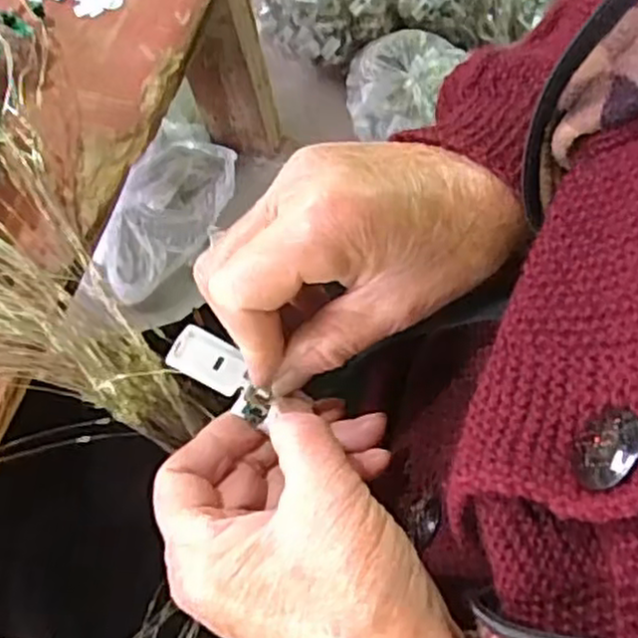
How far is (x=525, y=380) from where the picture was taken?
20.1 cm

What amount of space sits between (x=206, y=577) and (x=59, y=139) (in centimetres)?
18.7

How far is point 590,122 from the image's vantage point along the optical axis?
0.21 m

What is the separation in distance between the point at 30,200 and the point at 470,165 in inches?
6.57

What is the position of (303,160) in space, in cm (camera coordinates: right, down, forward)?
(-0.4, -5.4, 24.7)

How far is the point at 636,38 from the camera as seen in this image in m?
0.18

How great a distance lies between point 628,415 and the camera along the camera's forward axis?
0.17 meters

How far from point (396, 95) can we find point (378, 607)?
28.74 inches

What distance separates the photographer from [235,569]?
0.23 meters

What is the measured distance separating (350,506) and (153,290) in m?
0.69

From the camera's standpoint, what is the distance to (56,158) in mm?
307

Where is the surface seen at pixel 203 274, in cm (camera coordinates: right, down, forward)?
(-3.9, -1.6, 25.9)

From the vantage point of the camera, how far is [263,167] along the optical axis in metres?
0.92

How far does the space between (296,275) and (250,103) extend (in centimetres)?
64.8

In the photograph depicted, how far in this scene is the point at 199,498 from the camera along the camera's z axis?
254 millimetres

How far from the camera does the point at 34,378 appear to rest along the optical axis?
28.1 centimetres

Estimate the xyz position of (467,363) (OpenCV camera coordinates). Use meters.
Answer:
(0.060, 0.018, 0.287)
